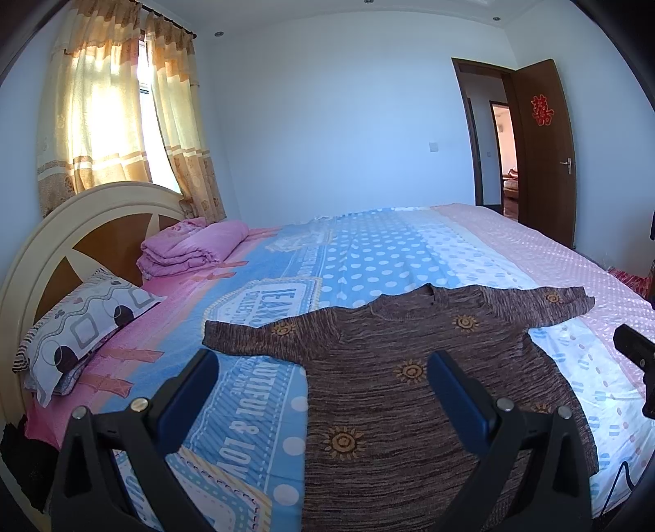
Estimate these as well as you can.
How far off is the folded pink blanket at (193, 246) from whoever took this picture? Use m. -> 1.034 meters
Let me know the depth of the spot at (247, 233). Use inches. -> 58.6 inches
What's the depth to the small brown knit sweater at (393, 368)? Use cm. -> 36.9 centimeters
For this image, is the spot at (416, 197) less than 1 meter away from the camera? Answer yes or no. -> no
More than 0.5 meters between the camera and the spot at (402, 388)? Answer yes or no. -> no
